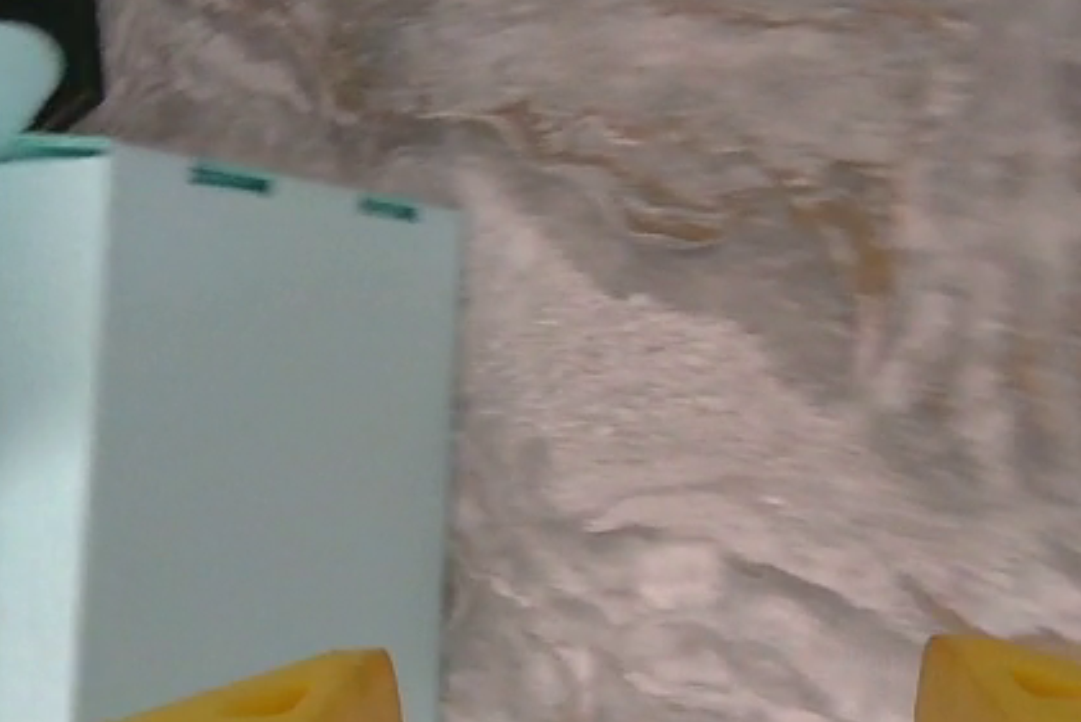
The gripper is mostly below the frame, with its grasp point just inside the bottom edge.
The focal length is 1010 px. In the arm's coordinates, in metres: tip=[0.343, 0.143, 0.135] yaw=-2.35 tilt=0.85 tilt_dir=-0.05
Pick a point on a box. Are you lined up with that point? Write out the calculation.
Box: at (209, 440)
Where the gripper would land, going straight down: (1035, 574)
Error right in the image ~ -0.147 m
Error up in the image ~ 0.028 m
Image right, in the arm's axes = (cos(yaw), sin(yaw)) = (cos(-2.35), sin(-2.35)) = (-0.703, -0.711)
Image up, in the arm's axes = (-sin(yaw), cos(yaw)) = (0.711, -0.703)
Move = error right * image right + error up * image up = -0.147 * (-0.703, -0.711) + 0.028 * (0.711, -0.703) = (0.123, 0.085) m
Target = tip + move = (0.343, 0.143) + (0.123, 0.085) = (0.466, 0.228) m
Distance to move = sqrt(0.123**2 + 0.085**2) = 0.150 m
Lined up (within 0.02 m)? 0.150 >= 0.02, so no
